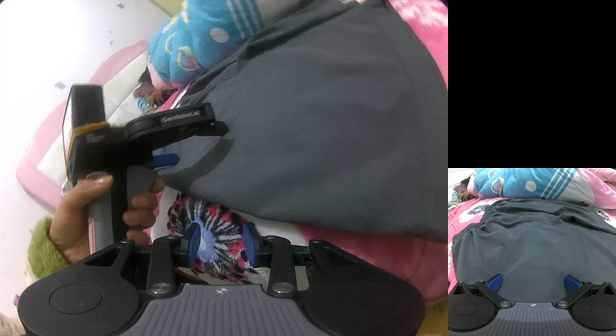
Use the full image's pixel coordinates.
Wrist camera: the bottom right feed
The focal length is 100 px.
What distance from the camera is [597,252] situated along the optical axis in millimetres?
171

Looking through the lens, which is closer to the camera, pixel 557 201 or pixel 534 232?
pixel 534 232

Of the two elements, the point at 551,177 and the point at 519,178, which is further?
the point at 519,178

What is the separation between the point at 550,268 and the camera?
0.152m

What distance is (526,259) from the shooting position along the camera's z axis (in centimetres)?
16.3

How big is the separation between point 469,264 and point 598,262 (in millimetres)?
235

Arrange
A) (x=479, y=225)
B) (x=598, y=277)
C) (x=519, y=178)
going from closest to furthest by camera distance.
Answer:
1. (x=598, y=277)
2. (x=479, y=225)
3. (x=519, y=178)

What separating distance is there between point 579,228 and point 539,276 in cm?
16.6

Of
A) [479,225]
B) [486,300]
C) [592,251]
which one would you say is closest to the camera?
[486,300]

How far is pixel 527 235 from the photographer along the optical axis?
20.3 cm

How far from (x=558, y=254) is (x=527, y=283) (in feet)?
0.250

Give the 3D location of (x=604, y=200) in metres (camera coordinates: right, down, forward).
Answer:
(0.353, -0.256, 0.324)

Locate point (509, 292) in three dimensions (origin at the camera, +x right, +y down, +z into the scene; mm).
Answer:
(-32, 58, 127)

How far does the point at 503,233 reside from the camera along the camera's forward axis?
201mm

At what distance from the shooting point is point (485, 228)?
0.222 m

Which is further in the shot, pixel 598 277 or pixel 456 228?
pixel 456 228

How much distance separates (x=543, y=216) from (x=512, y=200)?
203 mm

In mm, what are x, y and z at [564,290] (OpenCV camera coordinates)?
(47, 55, 126)

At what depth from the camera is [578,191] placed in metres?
0.331

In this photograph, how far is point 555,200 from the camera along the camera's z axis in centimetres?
39.6

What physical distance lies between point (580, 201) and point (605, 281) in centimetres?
39.9

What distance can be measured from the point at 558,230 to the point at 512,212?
156mm

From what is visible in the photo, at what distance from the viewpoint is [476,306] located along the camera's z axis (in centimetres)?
5.2
